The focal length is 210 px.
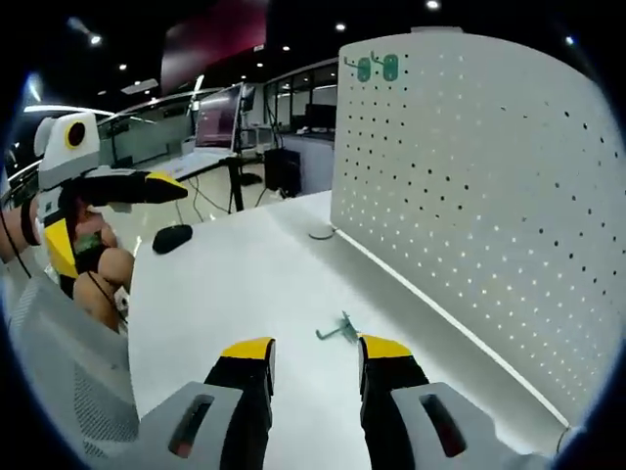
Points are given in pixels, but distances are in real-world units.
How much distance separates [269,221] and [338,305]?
267mm

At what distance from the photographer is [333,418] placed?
0.147 m

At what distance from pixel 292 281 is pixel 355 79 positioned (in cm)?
33.7

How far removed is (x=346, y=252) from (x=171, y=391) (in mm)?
352

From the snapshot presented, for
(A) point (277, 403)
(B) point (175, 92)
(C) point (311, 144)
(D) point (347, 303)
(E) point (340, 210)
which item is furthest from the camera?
(B) point (175, 92)

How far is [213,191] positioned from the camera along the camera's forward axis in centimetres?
273.0

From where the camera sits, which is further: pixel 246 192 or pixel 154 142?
pixel 154 142

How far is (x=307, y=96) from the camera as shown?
4.110m

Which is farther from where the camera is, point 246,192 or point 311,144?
point 246,192

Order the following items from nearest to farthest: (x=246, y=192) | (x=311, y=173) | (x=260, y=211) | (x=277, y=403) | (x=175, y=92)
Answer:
(x=277, y=403) → (x=260, y=211) → (x=311, y=173) → (x=246, y=192) → (x=175, y=92)

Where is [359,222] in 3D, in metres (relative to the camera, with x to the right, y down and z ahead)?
(0.077, -0.034, 0.362)

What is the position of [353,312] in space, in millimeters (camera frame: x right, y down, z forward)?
(50, 95, 263)

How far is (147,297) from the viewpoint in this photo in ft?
0.812

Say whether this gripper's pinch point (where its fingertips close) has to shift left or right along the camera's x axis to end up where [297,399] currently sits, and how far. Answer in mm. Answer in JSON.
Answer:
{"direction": "left", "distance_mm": 30}

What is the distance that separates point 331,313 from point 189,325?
0.194 metres

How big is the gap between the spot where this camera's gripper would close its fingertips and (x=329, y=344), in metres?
0.115

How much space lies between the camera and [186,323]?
225 millimetres

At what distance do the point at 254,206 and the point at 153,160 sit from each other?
4.491 m

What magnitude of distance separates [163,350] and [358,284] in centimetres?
29.7

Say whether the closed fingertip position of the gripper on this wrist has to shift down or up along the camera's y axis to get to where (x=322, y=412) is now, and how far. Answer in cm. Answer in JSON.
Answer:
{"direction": "down", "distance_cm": 11.3}

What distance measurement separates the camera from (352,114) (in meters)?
0.285

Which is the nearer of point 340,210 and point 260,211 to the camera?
point 340,210

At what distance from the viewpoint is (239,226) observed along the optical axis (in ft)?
1.438

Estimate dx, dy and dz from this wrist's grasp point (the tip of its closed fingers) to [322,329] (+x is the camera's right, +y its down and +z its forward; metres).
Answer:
(-0.004, 0.053, 0.113)

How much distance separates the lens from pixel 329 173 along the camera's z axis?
215.5cm

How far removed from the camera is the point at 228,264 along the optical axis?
1.090ft

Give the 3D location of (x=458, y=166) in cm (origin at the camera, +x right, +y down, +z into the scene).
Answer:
(16.0, -8.5, 18.2)
